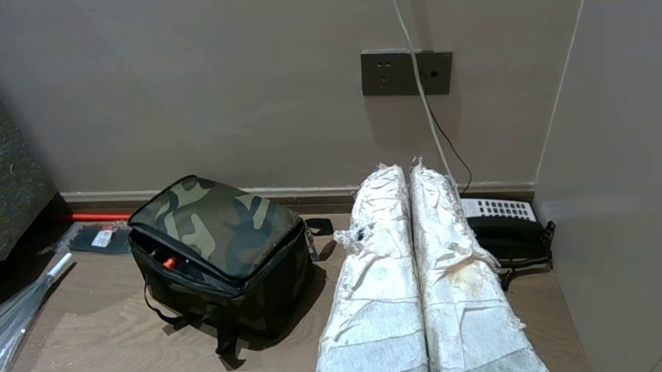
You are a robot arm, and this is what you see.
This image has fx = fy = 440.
- How far into the scene is the spot at pixel (273, 216), counting from the camera (inches)? Just the number.
= 33.3
- Looking at this photo, is the spot at pixel (473, 27) or the spot at pixel (127, 315) farther from where the picture was taken?
= spot at pixel (127, 315)
- Depth reading at the spot at pixel (65, 261) (inches)? Just the number.
= 40.7
- How far is it from the spot at pixel (473, 27) over to the spot at pixel (354, 179) (inches)? Just the number.
= 16.7
